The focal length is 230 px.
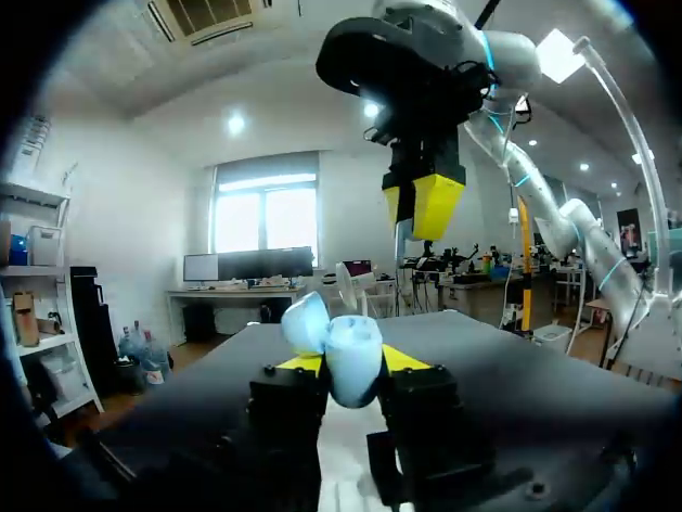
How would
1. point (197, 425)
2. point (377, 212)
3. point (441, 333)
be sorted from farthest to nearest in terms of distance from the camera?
point (377, 212) > point (441, 333) > point (197, 425)

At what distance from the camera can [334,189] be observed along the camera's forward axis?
2.899 metres

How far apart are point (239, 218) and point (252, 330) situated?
2.725 metres

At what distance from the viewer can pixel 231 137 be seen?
89.89 inches

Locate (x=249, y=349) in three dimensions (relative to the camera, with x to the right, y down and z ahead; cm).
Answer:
(-20.6, 20.8, 45.2)

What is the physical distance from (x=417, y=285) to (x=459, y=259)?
0.585 metres

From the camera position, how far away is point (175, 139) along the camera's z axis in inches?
76.72

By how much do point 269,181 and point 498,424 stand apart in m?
3.270

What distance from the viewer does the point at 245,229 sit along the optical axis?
2954 millimetres

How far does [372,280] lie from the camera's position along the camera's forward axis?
1547 mm

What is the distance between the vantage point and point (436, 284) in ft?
5.782

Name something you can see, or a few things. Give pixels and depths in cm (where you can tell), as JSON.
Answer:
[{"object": "air vent", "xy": [207, 13]}, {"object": "white wall", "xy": [138, 212]}, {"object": "desk", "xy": [234, 290], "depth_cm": 212.6}, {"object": "bright window", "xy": [265, 218]}]

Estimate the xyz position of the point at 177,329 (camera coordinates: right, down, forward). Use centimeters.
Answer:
(-205.2, 88.8, 219.7)

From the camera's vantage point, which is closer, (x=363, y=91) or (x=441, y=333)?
(x=363, y=91)

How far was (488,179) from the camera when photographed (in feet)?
9.103

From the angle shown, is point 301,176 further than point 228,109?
Yes

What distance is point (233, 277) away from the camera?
246.0 centimetres

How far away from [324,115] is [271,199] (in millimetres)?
1347
